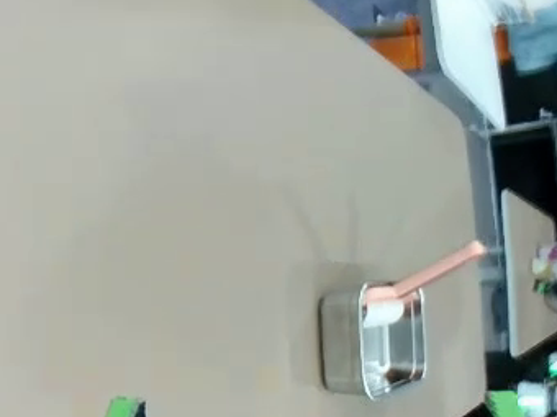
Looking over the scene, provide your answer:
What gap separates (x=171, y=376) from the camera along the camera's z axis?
0.436m

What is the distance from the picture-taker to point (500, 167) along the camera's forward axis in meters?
4.832

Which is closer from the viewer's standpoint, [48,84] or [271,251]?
[48,84]

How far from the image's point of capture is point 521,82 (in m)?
4.686

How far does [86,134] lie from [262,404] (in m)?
0.288

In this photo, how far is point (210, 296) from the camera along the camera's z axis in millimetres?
486

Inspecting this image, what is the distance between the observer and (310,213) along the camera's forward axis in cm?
63.9

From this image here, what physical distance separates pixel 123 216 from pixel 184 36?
0.178 m

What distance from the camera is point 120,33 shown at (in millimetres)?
437

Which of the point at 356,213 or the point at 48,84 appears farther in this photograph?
the point at 356,213

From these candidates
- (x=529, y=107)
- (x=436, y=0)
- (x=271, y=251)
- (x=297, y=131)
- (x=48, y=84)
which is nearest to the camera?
(x=48, y=84)

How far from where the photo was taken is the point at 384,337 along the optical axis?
0.743 meters

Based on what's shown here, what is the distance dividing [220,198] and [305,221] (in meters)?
0.140

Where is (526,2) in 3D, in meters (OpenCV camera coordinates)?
(0.763, -0.653, 1.669)

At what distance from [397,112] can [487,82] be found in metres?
0.757

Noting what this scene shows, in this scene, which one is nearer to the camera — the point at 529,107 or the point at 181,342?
the point at 181,342

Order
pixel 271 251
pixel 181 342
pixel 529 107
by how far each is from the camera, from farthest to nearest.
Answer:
pixel 529 107
pixel 271 251
pixel 181 342

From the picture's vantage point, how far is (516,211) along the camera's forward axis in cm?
217.0

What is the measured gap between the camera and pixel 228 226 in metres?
0.521

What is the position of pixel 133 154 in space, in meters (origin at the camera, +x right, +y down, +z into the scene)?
(-0.109, -0.041, 0.436)

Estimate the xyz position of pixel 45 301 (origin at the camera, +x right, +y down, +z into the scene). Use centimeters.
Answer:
(-14.8, 5.7, 35.3)

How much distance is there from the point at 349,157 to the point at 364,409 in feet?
1.021

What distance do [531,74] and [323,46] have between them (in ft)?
14.854
